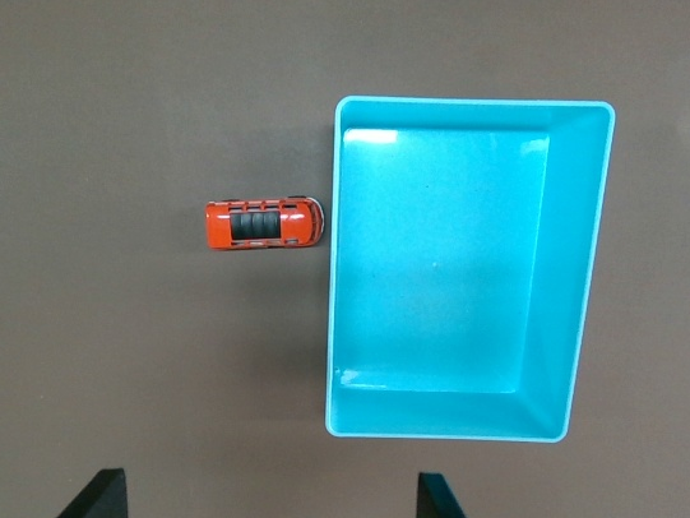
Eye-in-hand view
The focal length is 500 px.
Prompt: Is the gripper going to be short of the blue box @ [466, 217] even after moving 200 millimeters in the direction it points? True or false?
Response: true

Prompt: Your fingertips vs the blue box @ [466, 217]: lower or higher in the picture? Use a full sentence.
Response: In the picture, the fingertips appear lower than the blue box @ [466, 217].

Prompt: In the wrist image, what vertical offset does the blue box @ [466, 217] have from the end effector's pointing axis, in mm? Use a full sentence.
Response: The vertical component of the blue box @ [466, 217]'s offset from the gripper axis, in the wrist image, is 112 millimeters up.

